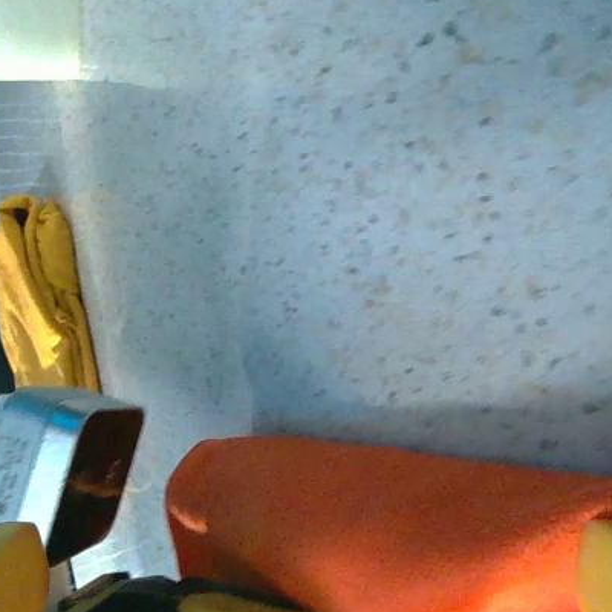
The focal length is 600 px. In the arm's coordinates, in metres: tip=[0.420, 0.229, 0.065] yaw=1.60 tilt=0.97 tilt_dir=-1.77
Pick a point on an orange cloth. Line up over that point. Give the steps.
Orange cloth: at (432, 560)
Going straight down, the gripper lands at: (513, 460)
Offset right in the image ≈ -0.009 m
Offset up in the image ≈ -0.024 m
Image right, in the arm's axes = (cos(yaw), sin(yaw)) = (cos(1.60), sin(1.60)) = (-0.029, 1.000)
Image up, in the arm's axes = (-sin(yaw), cos(yaw)) = (-1.000, -0.029)
Move = offset right · image right + offset up · image up = -0.009 · (-0.029, 1.000) + (-0.024) · (-1.000, -0.029) = (0.024, -0.008) m
Goal = tip + move = (0.420, 0.229) + (0.024, -0.008) = (0.444, 0.221) m
Length of the move = √(0.024² + (-0.008)²) = 0.025 m
Lined up before the move (within 0.02 m)? 0.025 ≥ 0.02, so no
